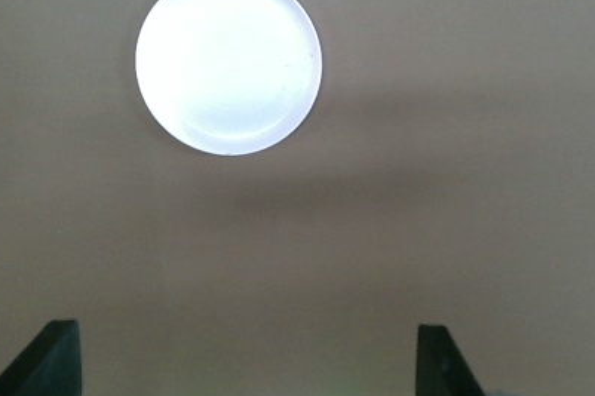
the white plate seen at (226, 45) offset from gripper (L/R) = 5.1 centimetres left
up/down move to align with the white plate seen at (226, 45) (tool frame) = 9.5 centimetres up
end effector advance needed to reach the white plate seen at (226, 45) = 43.4 centimetres
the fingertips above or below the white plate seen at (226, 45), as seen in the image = below
